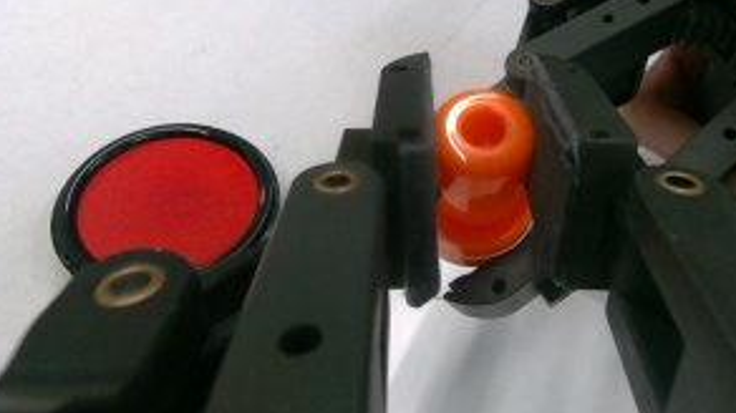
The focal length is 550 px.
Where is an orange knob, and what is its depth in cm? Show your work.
Position in the image: (482, 124)
Edges: (485, 89), (485, 260)
Span in the image = 260 - 89 = 171 px
True span: about 3.4 cm
Depth = focal length * true span / span in the image = 550 * 3.4 / 171 = 10.9 cm
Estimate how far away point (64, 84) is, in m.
0.217
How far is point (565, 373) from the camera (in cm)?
17.9
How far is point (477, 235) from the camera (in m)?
0.106
